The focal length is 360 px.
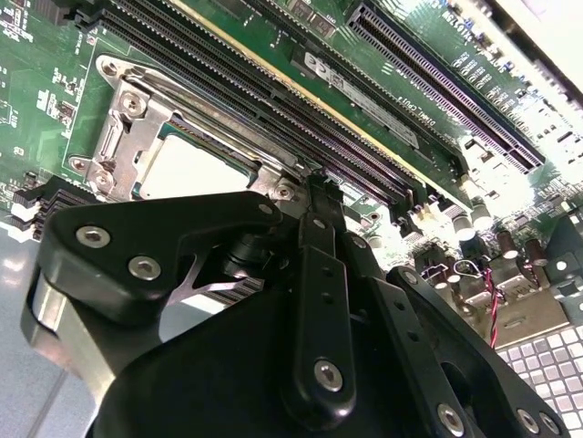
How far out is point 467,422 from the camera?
6.3cm

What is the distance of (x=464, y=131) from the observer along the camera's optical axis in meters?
0.14

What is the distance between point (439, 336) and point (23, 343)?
18.5 cm

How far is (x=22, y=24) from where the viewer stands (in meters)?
0.12

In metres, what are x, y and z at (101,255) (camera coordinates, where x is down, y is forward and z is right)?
(0.007, 0.069, -0.036)

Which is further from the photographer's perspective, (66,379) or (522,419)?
(66,379)

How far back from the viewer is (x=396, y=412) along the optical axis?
0.225 ft

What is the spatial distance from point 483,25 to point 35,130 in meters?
0.17

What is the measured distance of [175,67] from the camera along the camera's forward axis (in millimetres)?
124

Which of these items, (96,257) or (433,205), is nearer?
(96,257)

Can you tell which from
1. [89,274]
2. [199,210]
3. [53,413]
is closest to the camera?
[89,274]

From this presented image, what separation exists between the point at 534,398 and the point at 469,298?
0.11m

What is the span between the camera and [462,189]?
12.8 centimetres

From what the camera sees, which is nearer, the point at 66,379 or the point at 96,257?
the point at 96,257

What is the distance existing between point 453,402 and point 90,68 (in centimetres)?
15.3

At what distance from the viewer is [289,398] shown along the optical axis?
6.1cm

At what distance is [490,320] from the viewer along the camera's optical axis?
18.6 cm

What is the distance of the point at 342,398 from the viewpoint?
6.1cm

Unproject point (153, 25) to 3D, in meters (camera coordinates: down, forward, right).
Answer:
(-0.061, 0.114, -0.044)

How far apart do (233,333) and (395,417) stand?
0.115 feet

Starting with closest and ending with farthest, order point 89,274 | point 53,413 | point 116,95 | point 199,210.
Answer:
point 89,274 < point 199,210 < point 116,95 < point 53,413

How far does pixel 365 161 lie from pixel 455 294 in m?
0.10

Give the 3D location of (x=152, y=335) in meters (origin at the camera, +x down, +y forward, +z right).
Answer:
(0.023, 0.071, -0.027)
